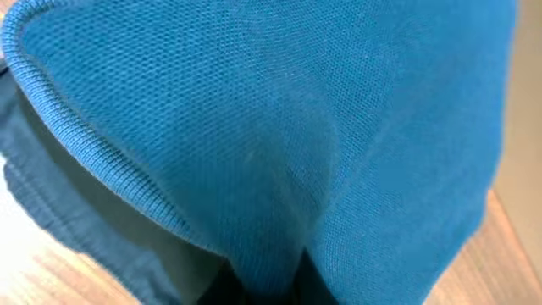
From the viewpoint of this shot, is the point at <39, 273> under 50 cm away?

yes

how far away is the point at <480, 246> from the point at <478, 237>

approximately 1.5 cm

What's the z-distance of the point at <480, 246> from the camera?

approximately 41.9 cm

